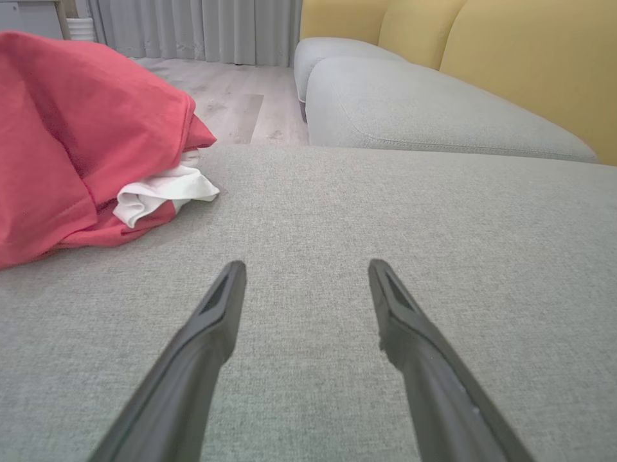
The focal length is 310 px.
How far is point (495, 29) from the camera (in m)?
1.09
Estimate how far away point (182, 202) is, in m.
0.23
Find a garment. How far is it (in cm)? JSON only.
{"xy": [42, 141], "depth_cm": 18.0}
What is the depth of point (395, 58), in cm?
154.8
